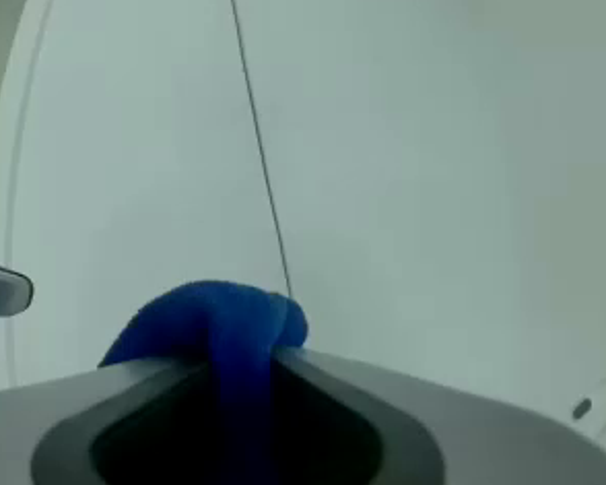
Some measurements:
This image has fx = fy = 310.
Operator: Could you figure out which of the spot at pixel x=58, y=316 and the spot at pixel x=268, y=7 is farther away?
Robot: The spot at pixel x=268, y=7
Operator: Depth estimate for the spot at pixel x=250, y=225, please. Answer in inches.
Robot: Around 28.8 in
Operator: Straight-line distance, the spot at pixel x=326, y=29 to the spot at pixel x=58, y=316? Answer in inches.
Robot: Around 42.2 in
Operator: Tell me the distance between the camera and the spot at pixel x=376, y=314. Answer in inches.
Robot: Around 31.4 in
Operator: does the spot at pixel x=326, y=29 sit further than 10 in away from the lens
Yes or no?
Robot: Yes
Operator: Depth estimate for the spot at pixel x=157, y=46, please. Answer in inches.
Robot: Around 26.6 in
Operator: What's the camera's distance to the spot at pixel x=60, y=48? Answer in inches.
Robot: Around 24.3 in
